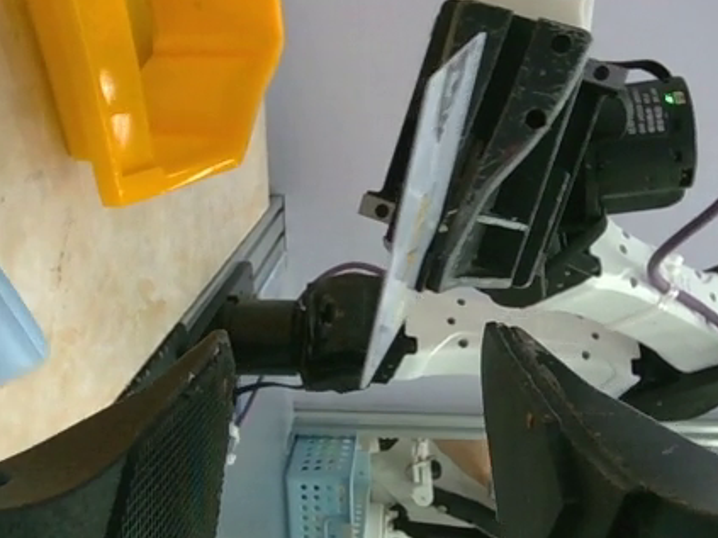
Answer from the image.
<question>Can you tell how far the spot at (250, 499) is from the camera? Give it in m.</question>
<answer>0.735 m.</answer>
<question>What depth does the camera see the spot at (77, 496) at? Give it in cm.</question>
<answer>6.5 cm.</answer>
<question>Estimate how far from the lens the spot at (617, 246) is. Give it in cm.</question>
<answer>45.9 cm.</answer>
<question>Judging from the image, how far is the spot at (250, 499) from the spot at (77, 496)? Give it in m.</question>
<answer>0.707 m.</answer>
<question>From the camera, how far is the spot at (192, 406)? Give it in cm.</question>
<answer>10.3 cm.</answer>
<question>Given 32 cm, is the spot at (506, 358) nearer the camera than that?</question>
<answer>Yes.</answer>
